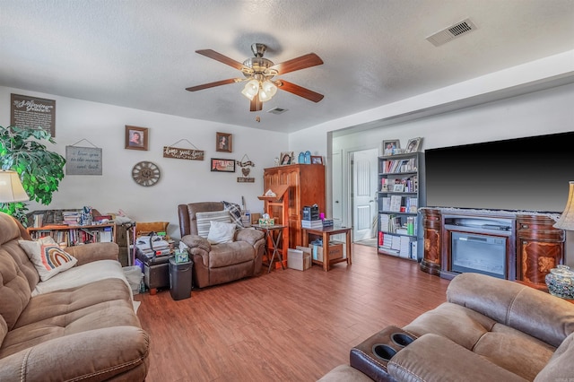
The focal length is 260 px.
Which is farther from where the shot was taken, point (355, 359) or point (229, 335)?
point (229, 335)

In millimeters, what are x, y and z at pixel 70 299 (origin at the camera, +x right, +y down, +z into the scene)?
(-1522, 759, 1814)

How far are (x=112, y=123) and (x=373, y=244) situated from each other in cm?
523

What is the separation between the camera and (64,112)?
3447mm

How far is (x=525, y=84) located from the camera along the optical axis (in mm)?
2674

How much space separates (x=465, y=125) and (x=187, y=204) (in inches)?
176

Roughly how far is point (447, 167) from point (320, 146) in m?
2.15

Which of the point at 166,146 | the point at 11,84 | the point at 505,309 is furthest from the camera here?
the point at 166,146

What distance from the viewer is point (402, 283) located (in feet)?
10.9

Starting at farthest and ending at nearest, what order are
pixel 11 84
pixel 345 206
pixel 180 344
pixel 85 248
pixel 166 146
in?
pixel 345 206 > pixel 166 146 > pixel 11 84 > pixel 85 248 > pixel 180 344

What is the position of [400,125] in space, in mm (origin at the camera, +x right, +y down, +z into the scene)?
(2083, -1194, 4742)

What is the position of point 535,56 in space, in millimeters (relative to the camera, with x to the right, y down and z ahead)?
(2394, -1290, 2484)

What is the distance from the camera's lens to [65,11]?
181 cm

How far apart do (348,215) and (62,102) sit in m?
5.21

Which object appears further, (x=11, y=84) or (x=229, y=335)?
(x=11, y=84)

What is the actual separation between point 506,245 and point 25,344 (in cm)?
429

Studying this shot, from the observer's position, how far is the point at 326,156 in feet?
15.9

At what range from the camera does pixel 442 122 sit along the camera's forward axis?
4164 millimetres

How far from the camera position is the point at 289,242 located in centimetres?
454

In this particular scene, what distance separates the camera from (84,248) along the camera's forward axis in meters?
2.57

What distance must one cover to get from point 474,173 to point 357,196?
2.54 meters

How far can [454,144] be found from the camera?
403cm

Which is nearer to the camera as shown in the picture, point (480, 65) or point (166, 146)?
point (480, 65)
